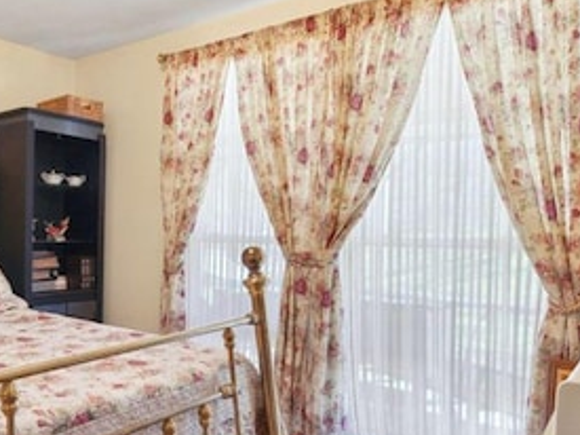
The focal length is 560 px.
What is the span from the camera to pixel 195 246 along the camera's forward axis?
3.33 m

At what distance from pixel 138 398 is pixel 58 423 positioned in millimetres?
303

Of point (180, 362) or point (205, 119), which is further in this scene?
point (205, 119)

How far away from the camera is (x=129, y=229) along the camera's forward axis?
11.7ft

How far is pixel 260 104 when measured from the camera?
3042mm

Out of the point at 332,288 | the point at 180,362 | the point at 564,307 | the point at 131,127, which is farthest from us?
the point at 131,127

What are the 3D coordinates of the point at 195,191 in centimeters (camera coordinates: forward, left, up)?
(326, 58, 16)

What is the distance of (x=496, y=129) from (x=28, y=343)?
210 centimetres

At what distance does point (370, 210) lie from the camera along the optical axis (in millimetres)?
2834

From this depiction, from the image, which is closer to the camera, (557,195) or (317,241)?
(557,195)

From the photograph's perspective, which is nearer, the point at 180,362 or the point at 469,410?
the point at 180,362

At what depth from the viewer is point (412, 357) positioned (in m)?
2.74

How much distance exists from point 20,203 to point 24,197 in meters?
0.06

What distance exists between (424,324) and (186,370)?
124 centimetres

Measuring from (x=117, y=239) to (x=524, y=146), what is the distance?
2.39m

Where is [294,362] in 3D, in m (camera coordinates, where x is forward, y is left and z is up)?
(2.88, 0.01, -0.71)

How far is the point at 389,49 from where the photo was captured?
8.93 feet

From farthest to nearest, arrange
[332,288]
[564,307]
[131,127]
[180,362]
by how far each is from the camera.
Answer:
[131,127] > [332,288] > [564,307] > [180,362]

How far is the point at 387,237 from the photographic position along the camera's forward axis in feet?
9.18

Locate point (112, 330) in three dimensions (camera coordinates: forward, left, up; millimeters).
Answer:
(2495, 829, -526)

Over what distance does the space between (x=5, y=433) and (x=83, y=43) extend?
2956 mm

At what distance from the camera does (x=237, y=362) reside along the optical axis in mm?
2079

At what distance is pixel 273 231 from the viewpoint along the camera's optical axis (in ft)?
10.0
